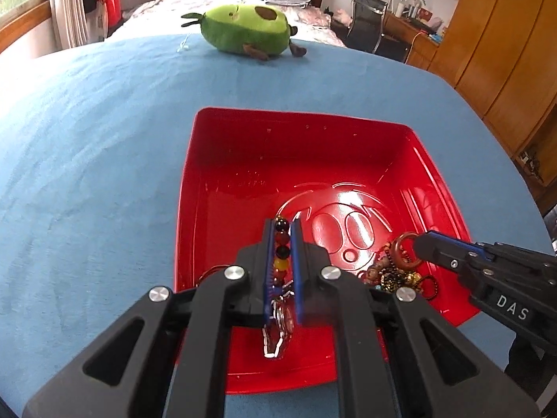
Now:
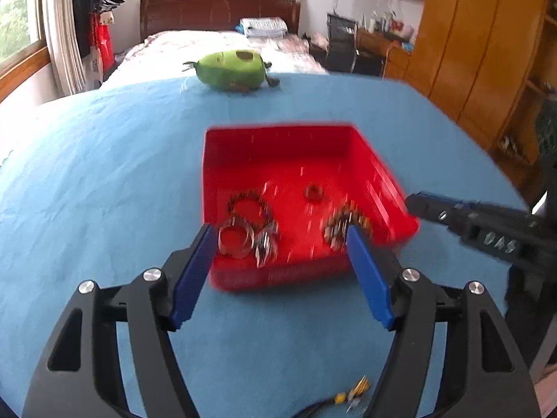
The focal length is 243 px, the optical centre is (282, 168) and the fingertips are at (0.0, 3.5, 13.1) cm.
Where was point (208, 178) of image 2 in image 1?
[192, 185]
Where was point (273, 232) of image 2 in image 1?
[289, 294]
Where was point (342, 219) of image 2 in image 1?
[387, 271]
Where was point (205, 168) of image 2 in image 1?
[190, 168]
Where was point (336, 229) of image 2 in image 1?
[379, 287]
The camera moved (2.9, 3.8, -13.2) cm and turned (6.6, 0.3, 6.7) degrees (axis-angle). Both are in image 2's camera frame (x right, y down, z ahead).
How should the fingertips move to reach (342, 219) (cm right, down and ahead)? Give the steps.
Same point in image 1: (387, 271)
Lens distortion: too large to triangulate
Depth by eye ≈ 33.2 cm
Right of the camera ≈ 8.6 cm
Down from the camera ≈ 7.2 cm
Offset = (right, down, depth) - fingertips = (8.6, 7.2, 33.2) - (0.0, 3.5, 13.1) = (8.6, 3.7, 20.1) cm
Between the fingers? no
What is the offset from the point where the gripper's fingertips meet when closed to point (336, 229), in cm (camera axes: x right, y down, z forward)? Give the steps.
Same point in image 1: (379, 287)
Lens distortion: too large to triangulate
Depth by eye ≈ 31.9 cm
Right of the camera ≈ 7.5 cm
Down from the camera ≈ 8.3 cm
Offset = (right, down, depth) - fingertips = (7.5, 8.3, 31.9) - (0.0, 3.5, 13.1) = (7.5, 4.8, 18.8) cm
Between the fingers? no
